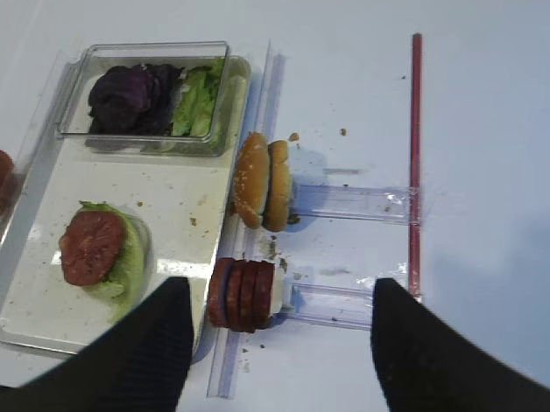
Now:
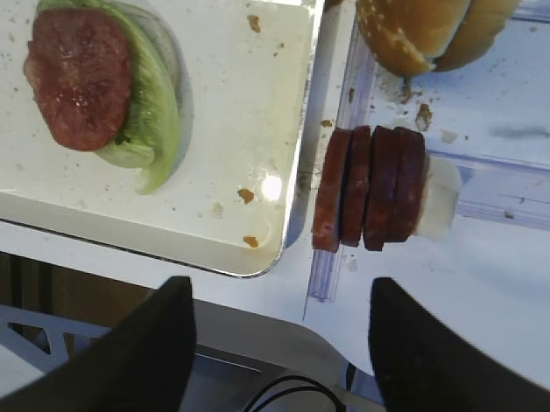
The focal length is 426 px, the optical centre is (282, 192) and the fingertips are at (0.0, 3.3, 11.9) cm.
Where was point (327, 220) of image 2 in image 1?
[215, 294]
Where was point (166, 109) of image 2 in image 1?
[136, 263]
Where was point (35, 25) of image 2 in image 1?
[73, 218]
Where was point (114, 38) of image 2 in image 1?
[115, 225]
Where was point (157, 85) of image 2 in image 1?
[133, 250]
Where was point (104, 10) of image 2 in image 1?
[113, 212]
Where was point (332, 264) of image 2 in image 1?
[232, 368]
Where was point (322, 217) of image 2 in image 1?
[213, 291]
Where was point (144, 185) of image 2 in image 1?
[112, 316]
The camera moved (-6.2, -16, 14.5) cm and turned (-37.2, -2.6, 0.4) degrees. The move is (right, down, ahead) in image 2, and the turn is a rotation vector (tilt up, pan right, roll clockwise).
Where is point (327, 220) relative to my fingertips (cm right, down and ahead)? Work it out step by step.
Match in image 1: (215, 294)
Lens distortion: small
Corrected for the turn = (215, 294) rotated by (37.2, 2.6, -0.4) degrees = (232, 5)
Disparity in y = 5 - 220 = -215 px
Pixels from centre = 5 - 192 = -187 px
Depth = (focal length * move down - pixels from centre * move ahead) / disparity = (426 * (-16) - (-187) * 14.5) / (-215) = (-6816 - (-2711.5)) / (-215) = -4104.5 / (-215) = 19.1 cm
Right of the camera = (x - centre x) * depth / focal length = (327 - 282) * 19.1 / 426 = 2.0 cm
Down from the camera = (y - centre y) * depth / focal length = (220 - 192) * 19.1 / 426 = 1.3 cm
Offset = (right, down, depth) - fingertips = (2.0, 1.3, 19.1) - (0.0, 3.3, 11.9) = (2.0, -2.0, 7.2) cm
Between the fingers? no
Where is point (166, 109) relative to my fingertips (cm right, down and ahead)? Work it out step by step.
Match in image 1: (136, 263)
Lens distortion: small
Corrected for the turn = (136, 263) rotated by (37.2, 2.6, -0.4) degrees = (142, -30)
Disparity in y = -30 - 109 = -139 px
Pixels from centre = -30 - 192 = -222 px
Depth = (focal length * move down - pixels from centre * move ahead) / disparity = (426 * (-16) - (-222) * 14.5) / (-139) = (-6816 - (-3219)) / (-139) = -3597 / (-139) = 25.9 cm
Right of the camera = (x - centre x) * depth / focal length = (166 - 282) * 25.9 / 426 = -7.1 cm
Down from the camera = (y - centre y) * depth / focal length = (109 - 192) * 25.9 / 426 = -5.0 cm
Offset = (right, down, depth) - fingertips = (-7.1, -5.0, 25.9) - (0.0, 3.3, 11.9) = (-7.1, -8.3, 14.0) cm
Between the fingers? no
